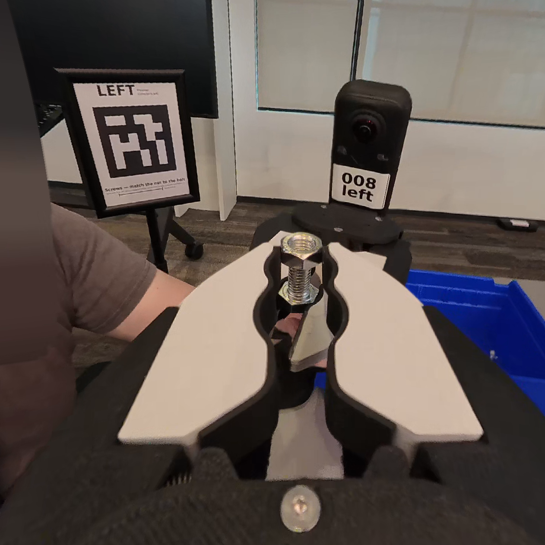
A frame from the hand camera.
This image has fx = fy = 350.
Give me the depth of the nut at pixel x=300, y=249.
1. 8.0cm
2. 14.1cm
2
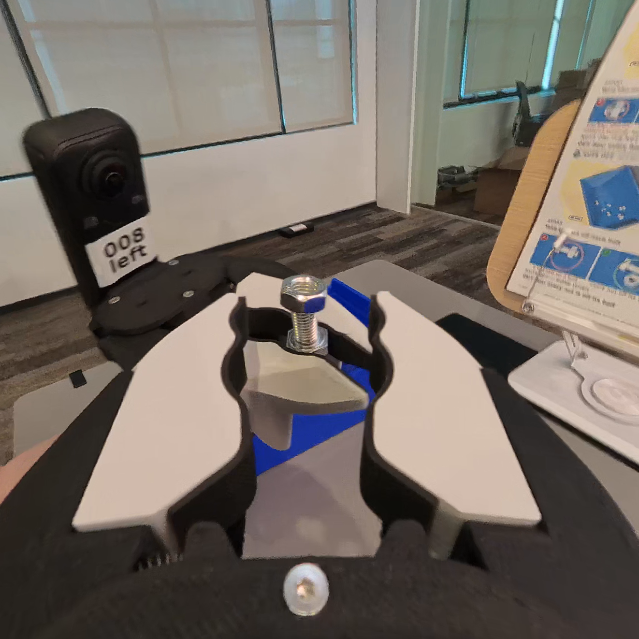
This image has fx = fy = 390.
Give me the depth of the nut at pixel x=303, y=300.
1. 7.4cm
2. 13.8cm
2
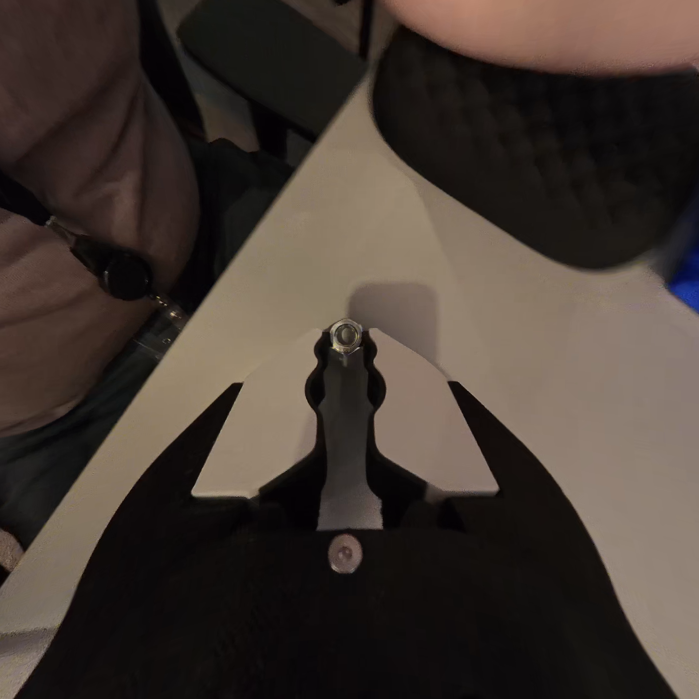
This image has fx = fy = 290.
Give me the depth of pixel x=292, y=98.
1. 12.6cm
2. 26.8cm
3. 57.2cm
2
